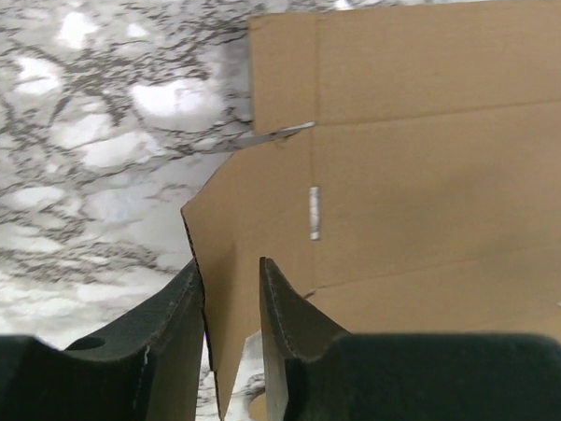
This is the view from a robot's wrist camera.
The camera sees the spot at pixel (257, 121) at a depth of 0.182 meters.
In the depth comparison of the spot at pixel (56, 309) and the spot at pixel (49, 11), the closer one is the spot at pixel (49, 11).
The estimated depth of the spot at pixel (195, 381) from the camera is 0.109 meters.
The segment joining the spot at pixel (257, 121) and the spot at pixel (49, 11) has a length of 0.092 meters.
